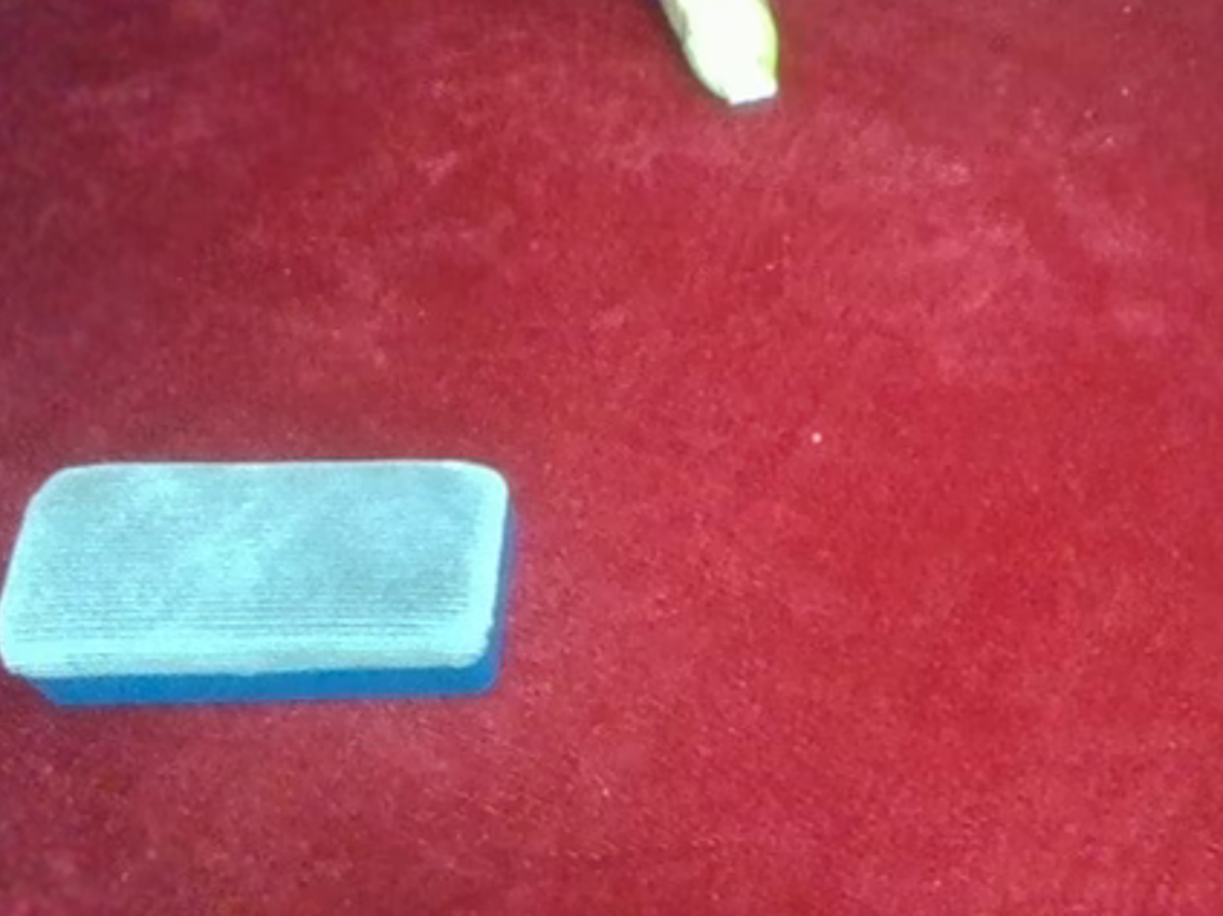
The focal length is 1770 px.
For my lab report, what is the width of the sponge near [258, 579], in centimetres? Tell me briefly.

The sponge near [258, 579] is approximately 5.5 cm in width.

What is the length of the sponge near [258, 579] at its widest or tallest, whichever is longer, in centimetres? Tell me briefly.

In real life, the sponge near [258, 579] is about 11.0 cm long.

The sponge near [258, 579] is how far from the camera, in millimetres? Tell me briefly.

The camera sees the sponge near [258, 579] at a depth of 390 mm.

